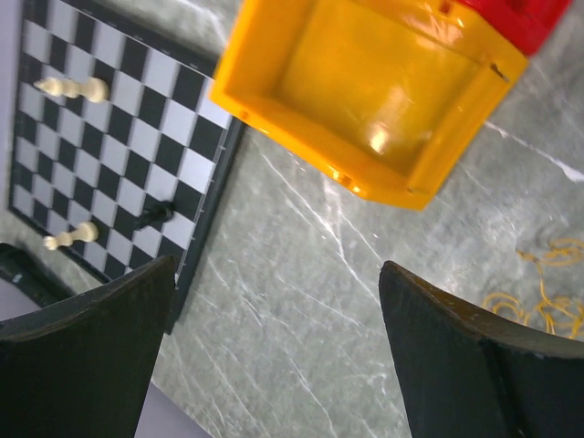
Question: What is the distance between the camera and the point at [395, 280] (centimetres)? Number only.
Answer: 12.3

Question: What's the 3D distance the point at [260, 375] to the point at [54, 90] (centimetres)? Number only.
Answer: 37.2

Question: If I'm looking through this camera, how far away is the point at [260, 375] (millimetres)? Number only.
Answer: 424

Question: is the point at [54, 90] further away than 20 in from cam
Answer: No.

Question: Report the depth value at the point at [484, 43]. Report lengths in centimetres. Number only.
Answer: 20.3

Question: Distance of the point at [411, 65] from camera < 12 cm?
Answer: No.

